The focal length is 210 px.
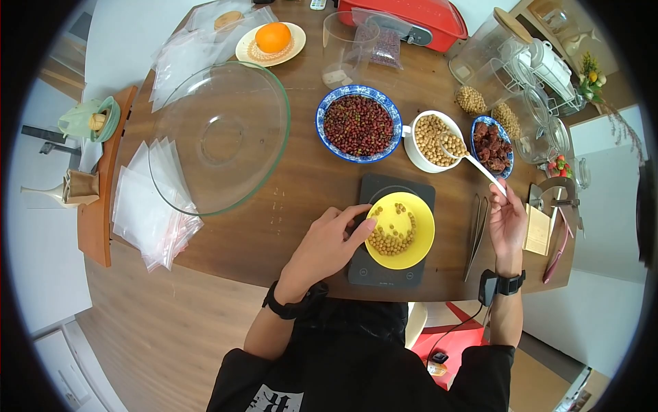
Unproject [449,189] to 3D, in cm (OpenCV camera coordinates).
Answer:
(23.5, -5.0, 37.7)

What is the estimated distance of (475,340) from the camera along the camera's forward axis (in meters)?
0.668

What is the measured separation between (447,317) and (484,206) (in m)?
1.119

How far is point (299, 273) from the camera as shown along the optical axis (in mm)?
264

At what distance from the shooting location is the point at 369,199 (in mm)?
351

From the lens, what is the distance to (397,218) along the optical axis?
34.9 centimetres

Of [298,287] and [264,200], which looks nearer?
[298,287]

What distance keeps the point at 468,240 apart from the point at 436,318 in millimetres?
1050

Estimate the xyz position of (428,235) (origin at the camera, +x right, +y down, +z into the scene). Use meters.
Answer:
(0.154, 0.035, 0.316)

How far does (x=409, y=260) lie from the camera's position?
1.061 ft

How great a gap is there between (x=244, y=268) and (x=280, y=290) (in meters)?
0.124

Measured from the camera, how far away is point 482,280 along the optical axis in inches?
11.53

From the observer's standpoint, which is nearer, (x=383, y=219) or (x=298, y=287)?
(x=298, y=287)

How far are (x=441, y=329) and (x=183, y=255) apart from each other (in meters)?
0.827

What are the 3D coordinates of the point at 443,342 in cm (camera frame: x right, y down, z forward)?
(47.9, 55.7, 70.2)

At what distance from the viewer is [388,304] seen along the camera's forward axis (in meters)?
0.444

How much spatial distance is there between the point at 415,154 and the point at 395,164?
50 mm

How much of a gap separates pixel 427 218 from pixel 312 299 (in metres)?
0.224

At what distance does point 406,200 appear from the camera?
347mm

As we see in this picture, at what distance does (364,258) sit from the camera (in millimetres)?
350
